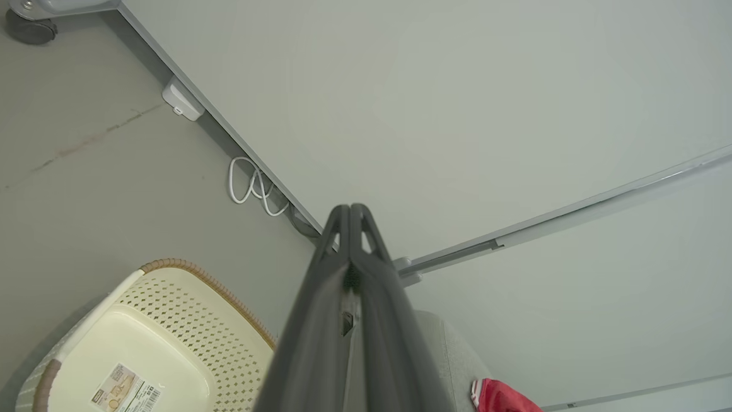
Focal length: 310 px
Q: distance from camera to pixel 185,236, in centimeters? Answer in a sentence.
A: The scene depth at pixel 185,236 is 60.1 cm.
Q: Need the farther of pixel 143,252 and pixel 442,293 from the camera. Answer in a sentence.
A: From the camera's viewpoint, the farther of pixel 143,252 and pixel 442,293 is pixel 442,293.
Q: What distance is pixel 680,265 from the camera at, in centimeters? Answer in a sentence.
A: Pixel 680,265 is at a depth of 87.6 cm.
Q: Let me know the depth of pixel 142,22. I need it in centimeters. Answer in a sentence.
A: The range from the camera to pixel 142,22 is 59.4 cm.
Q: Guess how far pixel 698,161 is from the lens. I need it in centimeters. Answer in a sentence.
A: From where the picture was taken, pixel 698,161 is about 68.6 cm away.
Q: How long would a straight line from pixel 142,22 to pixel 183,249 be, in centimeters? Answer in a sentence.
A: distance from pixel 142,22 to pixel 183,249 is roughly 48.1 cm
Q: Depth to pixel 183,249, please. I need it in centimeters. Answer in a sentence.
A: Pixel 183,249 sits 58.6 cm from the camera.
